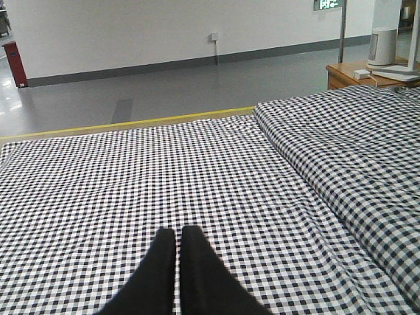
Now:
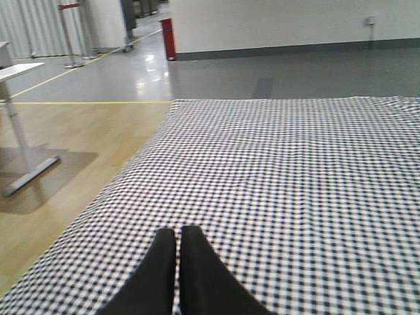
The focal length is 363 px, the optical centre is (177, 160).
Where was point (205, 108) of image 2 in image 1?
[42, 151]
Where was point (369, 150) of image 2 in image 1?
[210, 181]
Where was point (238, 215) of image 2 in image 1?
[65, 304]
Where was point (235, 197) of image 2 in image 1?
[65, 275]
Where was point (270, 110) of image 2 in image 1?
[114, 145]
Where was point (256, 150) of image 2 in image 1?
[96, 201]
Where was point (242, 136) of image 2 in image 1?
[81, 184]
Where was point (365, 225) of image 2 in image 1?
hidden
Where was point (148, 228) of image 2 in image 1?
out of view
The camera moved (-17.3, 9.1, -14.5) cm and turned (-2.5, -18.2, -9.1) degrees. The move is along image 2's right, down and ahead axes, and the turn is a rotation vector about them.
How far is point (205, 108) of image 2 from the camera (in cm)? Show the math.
In image 1: (42, 151)
Lens distortion: small
Corrected for the turn = (42, 151) rotated by (2.5, 18.2, 9.1) degrees = (167, 125)
Disparity in x = 167 − 205 = -38 px
Pixels from centre = 167 − 177 = -10 px
Depth = (focal length × move right − pixels from centre × move ahead) ÷ disparity = (363 × (-17.3) − (-10) × (-14.5)) ÷ (-38) = (-6279.9 − 145) ÷ (-38) = -6424.9 ÷ (-38) = 169.1 cm
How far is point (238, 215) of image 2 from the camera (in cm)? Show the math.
In image 1: (65, 304)
Lens distortion: small
Corrected for the turn = (65, 304) rotated by (2.5, 18.2, 9.1) degrees = (166, 270)
Disparity in x = 166 − 238 = -72 px
Pixels from centre = 166 − 177 = -11 px
Depth = (focal length × move right − pixels from centre × move ahead) ÷ disparity = (363 × (-17.3) − (-11) × (-14.5)) ÷ (-72) = (-6279.9 − 159.5) ÷ (-72) = -6439.4 ÷ (-72) = 89.4 cm
